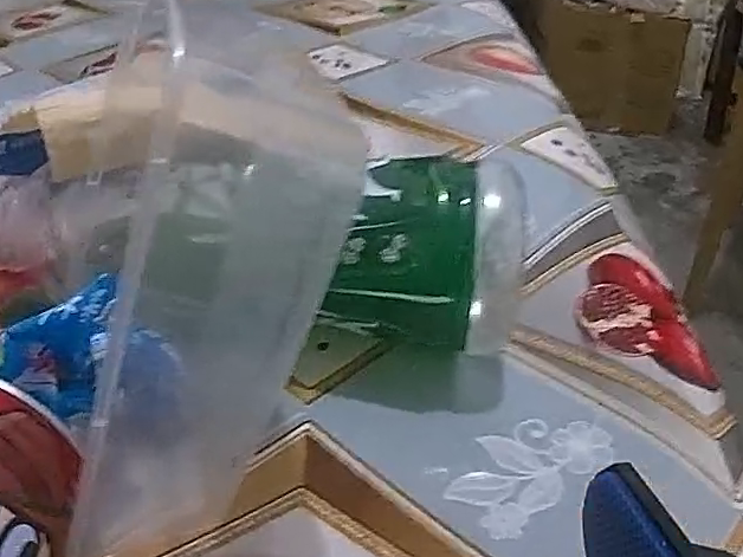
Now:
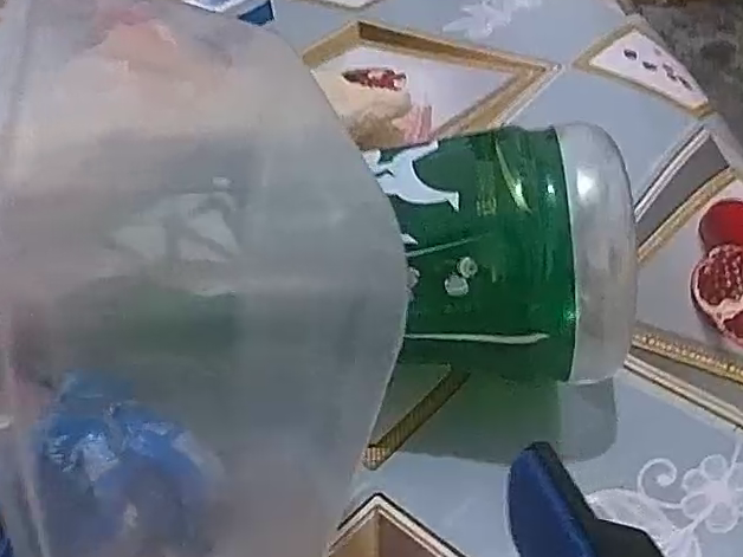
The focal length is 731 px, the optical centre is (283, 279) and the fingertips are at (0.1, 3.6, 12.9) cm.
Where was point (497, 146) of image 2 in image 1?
[432, 166]
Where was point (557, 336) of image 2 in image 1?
[456, 304]
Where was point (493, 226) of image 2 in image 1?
[422, 214]
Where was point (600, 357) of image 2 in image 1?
[490, 333]
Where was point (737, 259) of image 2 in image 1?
[616, 294]
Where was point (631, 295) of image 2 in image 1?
[517, 296]
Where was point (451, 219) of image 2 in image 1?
[391, 207]
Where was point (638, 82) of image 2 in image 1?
[558, 163]
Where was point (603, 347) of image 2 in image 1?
[493, 325]
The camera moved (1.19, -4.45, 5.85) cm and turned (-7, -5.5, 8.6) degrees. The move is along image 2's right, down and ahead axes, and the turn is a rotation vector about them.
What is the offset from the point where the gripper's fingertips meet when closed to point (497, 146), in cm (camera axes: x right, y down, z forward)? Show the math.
Same point in image 1: (432, 166)
Lens distortion: small
Without the rotation = (432, 166) rotated by (7, 5.5, -8.6) degrees = (485, 41)
Shift in y = 41 - 146 = -105 px
Pixels from centre = 41 - 279 = -238 px
Depth = (focal length * move down - pixels from centre * move ahead) / shift = (731 * (-4.45) - (-238) * 5.85) / (-105) = (-3252.95 - (-1392.3)) / (-105) = -1860.65 / (-105) = 17.7 cm
Right of the camera ~ 5.4 cm
Down from the camera ~ -3.4 cm
From the fingertips = (right, down, depth) - fingertips = (5.4, -3.4, 17.7) - (0.1, 3.6, 12.9) = (5.3, -7.0, 4.8) cm
Between the fingers? no
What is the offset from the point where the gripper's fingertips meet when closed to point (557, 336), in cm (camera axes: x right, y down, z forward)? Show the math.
Same point in image 1: (456, 304)
Lens distortion: small
Without the rotation = (456, 304) rotated by (7, 5.5, -8.6) degrees = (528, 182)
Shift in y = 182 - 336 = -154 px
Pixels from centre = 182 - 279 = -97 px
Depth = (focal length * move down - pixels from centre * move ahead) / shift = (731 * (-4.45) - (-97) * 5.85) / (-154) = (-3252.95 - (-567.45)) / (-154) = -2685.5 / (-154) = 17.4 cm
Right of the camera ~ 6.9 cm
Down from the camera ~ 1.4 cm
From the fingertips = (right, down, depth) - fingertips = (6.9, 1.4, 17.4) - (0.1, 3.6, 12.9) = (6.8, -2.2, 4.5) cm
Between the fingers? no
